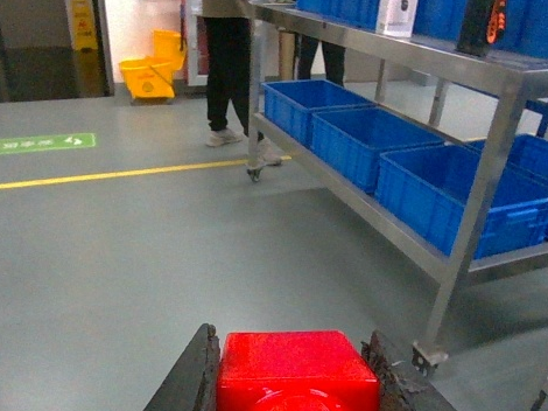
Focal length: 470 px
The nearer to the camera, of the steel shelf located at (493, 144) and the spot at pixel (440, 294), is the steel shelf located at (493, 144).
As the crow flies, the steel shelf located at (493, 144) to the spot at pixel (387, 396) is 3.7 ft.
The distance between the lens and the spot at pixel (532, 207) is 4.3 ft.
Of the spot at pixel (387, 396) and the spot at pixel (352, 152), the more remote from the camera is the spot at pixel (352, 152).
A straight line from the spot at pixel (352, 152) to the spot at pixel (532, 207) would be 2.0 ft long.
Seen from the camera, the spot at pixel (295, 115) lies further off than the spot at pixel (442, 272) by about 2.5 ft.
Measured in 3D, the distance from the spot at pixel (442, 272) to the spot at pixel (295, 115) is 3.3 ft.
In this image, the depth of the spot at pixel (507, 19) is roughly 4.5 ft.
